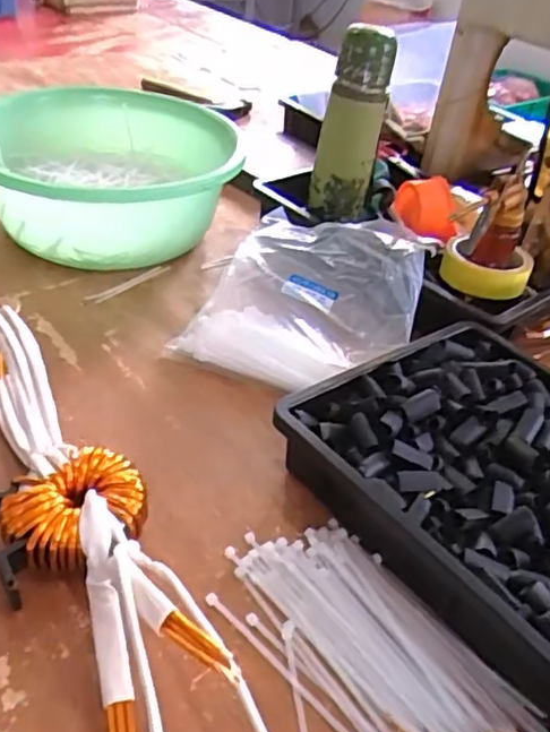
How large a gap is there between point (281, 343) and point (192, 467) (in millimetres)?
156

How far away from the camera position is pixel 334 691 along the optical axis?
40.7 centimetres

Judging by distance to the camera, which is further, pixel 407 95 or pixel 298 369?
pixel 407 95

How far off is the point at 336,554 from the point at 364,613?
0.047 metres

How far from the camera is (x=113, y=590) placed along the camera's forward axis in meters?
0.416

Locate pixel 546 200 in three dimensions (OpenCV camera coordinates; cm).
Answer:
(30.5, -18.6, 76.8)

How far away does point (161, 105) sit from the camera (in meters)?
0.859

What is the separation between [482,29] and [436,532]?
2.358ft

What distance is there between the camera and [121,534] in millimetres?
431

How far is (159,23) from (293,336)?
1.428 meters

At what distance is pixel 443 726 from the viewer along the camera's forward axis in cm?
39.6

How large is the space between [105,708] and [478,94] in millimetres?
912

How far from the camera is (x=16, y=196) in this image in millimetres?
664

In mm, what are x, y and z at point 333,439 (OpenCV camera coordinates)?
(44, 56, 515)

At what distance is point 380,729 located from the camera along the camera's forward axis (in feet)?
1.282

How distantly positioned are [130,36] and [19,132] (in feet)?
3.419

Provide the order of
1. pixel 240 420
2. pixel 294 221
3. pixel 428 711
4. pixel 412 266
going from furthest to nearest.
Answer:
pixel 294 221
pixel 412 266
pixel 240 420
pixel 428 711

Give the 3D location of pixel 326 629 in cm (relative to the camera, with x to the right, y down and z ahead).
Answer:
(3.3, 17.0, 43.5)

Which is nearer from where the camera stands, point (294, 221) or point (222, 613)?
point (222, 613)

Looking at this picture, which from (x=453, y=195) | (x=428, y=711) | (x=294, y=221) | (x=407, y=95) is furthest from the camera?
(x=407, y=95)

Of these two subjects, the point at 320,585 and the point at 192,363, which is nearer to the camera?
the point at 320,585

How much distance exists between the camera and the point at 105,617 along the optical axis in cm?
40.8

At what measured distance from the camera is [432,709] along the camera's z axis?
0.401 metres
